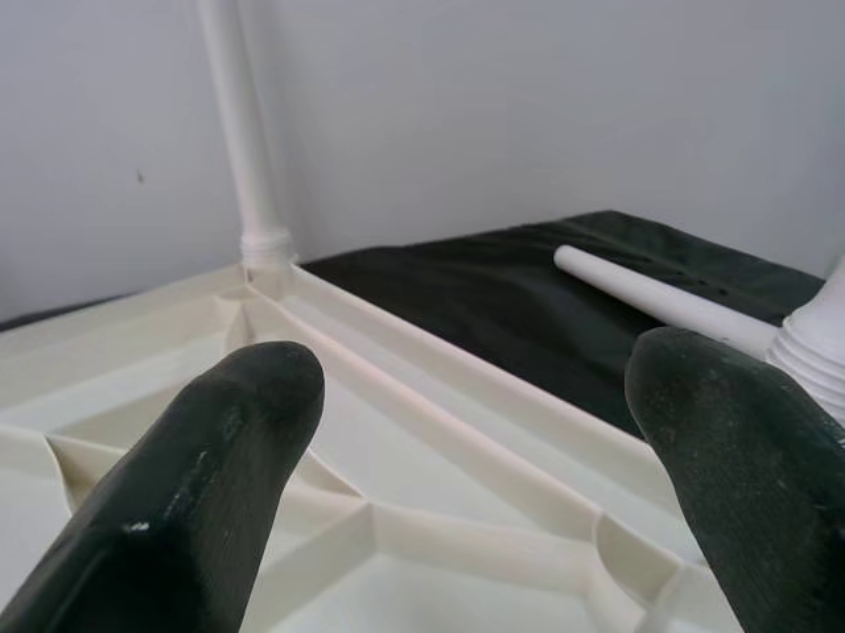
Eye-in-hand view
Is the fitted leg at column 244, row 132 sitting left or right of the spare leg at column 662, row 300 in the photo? left
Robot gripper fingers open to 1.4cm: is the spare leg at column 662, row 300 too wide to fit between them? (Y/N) Y
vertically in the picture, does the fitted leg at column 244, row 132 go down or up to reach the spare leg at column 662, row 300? down
